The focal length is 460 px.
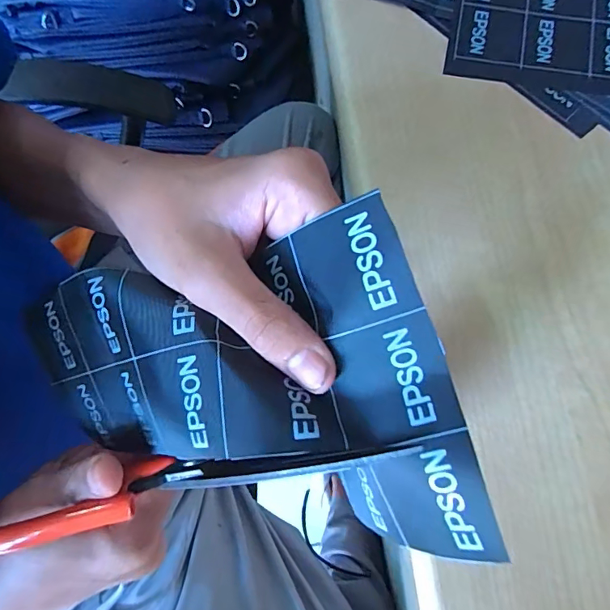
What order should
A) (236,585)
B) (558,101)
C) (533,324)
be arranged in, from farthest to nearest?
(236,585), (558,101), (533,324)

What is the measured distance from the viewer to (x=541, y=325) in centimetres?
23.8

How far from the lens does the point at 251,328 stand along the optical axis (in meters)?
0.15

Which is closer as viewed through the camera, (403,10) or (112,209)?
(112,209)

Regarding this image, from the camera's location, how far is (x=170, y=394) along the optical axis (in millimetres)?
171

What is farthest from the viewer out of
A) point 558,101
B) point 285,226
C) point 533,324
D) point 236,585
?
point 236,585

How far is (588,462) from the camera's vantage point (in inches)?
8.71

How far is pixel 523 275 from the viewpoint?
244mm

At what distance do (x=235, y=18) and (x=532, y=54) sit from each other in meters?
0.53

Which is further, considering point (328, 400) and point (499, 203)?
point (499, 203)

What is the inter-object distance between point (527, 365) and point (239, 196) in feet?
0.56

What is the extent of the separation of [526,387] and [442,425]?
4.40 inches

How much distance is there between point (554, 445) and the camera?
0.22 metres

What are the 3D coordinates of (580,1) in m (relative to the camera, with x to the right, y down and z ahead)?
(0.173, -0.191, 0.287)

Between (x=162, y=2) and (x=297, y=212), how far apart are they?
596mm

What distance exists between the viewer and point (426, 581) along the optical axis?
0.21m

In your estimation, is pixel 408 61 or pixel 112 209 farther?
pixel 408 61

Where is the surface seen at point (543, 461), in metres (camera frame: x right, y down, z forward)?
(0.116, 0.076, 0.222)

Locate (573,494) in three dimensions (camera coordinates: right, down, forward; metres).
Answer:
(0.128, 0.091, 0.218)

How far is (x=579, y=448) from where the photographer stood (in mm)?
223

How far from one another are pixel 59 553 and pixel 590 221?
0.31 metres

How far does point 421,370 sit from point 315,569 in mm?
450

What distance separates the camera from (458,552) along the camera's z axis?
143 mm
